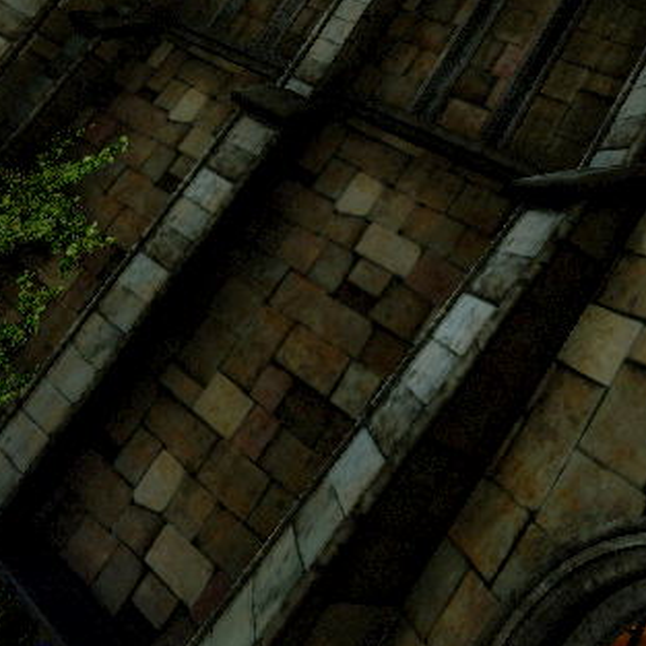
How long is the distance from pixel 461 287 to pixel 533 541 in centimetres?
181

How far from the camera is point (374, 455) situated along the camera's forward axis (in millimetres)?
4503

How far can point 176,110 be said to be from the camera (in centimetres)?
895

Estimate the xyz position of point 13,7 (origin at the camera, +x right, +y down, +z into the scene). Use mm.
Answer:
(-3934, -4119, 8771)

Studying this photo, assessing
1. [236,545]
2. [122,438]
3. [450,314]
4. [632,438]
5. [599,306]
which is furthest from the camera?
[122,438]

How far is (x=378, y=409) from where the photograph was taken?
4.89 meters

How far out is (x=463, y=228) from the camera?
6.63m

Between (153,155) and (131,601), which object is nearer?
(131,601)

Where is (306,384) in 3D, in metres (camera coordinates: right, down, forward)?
(-0.10, 0.55, 6.94)

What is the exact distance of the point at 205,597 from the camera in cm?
679

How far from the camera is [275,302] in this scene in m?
7.37

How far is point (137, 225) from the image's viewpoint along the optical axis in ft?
28.1

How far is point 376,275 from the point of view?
6.93m

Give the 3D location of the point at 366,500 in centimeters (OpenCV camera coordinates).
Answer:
(30, 100, 419)

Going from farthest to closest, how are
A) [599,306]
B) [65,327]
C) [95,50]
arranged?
1. [95,50]
2. [65,327]
3. [599,306]

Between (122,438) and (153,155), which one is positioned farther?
(153,155)

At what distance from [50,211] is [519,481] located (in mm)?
7165

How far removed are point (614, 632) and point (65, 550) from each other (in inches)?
224

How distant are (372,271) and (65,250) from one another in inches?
165

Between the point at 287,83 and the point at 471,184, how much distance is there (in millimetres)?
2650

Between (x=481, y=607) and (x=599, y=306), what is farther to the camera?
(x=599, y=306)

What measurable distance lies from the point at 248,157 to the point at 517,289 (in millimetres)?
4233

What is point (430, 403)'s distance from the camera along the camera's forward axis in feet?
13.7
